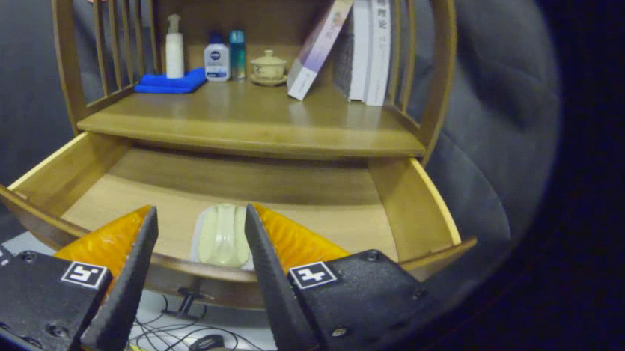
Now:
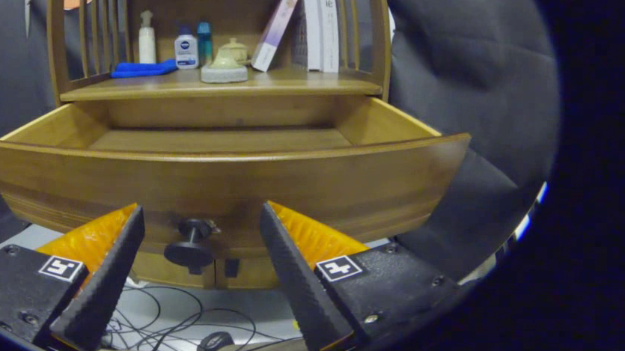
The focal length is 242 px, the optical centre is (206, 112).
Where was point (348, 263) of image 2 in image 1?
on the gripper
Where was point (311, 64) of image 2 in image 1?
[353, 93]
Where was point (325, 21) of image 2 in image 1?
[376, 45]
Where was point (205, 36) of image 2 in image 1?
[238, 45]
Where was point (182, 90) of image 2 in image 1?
[206, 140]
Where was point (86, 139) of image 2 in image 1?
[105, 163]
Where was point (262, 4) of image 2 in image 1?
[305, 11]
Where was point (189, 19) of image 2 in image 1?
[223, 21]
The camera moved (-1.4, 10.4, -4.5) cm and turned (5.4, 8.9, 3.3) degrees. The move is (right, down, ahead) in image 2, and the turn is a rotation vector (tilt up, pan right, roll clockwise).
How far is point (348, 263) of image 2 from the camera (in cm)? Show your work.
In image 1: it moves with the camera, so can't triangulate
Depth by eye ≈ 6.1 cm
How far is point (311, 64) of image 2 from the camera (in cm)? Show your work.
In image 1: (353, 93)
Lens distortion: too large to triangulate
Depth by eye ≈ 47.7 cm
